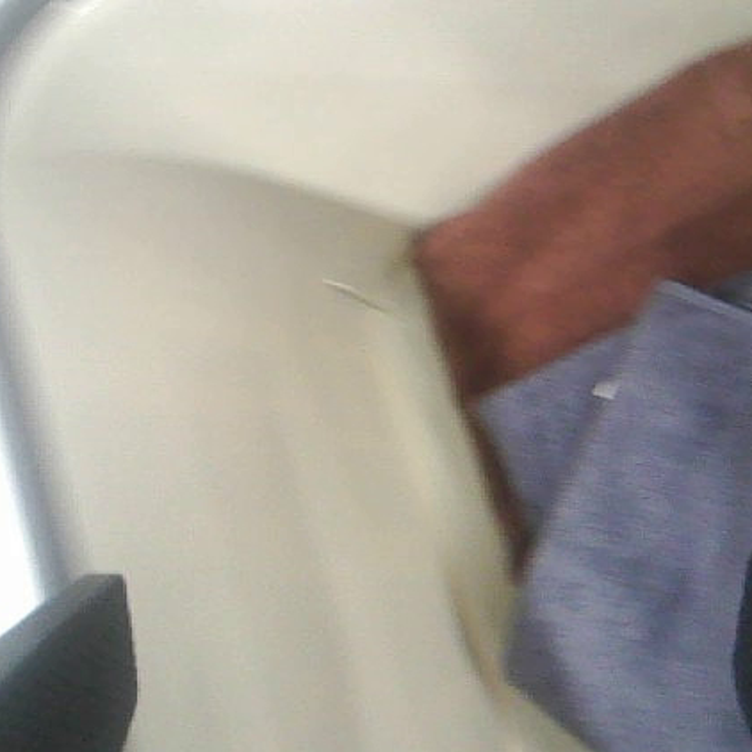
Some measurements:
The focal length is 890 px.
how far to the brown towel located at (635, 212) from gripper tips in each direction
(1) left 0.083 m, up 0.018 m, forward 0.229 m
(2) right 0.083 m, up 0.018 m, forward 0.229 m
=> 2
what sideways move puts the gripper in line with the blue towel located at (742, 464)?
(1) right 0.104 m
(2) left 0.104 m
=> 1
